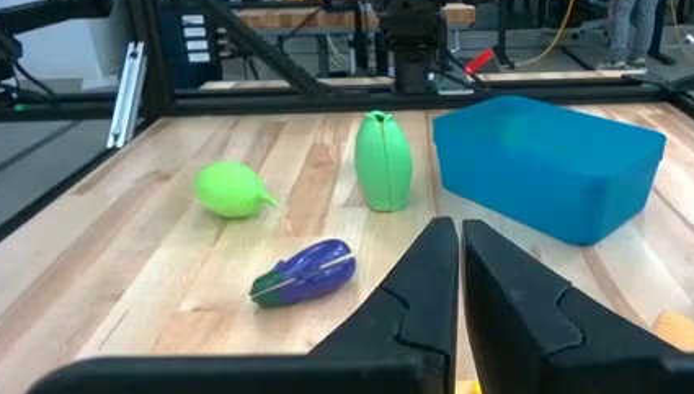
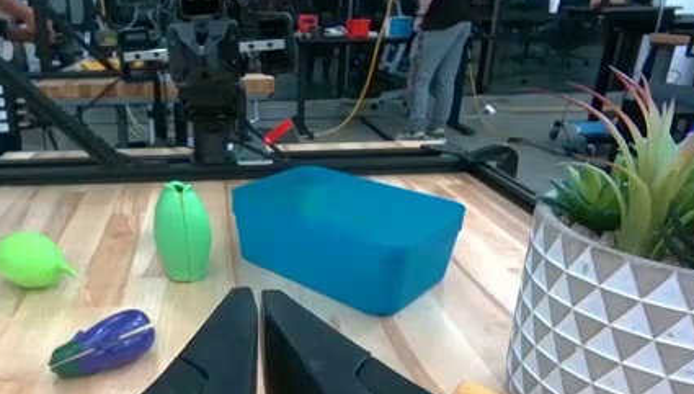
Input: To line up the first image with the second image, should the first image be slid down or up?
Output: down
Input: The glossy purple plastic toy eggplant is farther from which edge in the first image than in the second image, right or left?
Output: left
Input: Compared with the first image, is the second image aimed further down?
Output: no
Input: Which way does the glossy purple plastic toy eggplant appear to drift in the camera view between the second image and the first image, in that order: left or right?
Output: right
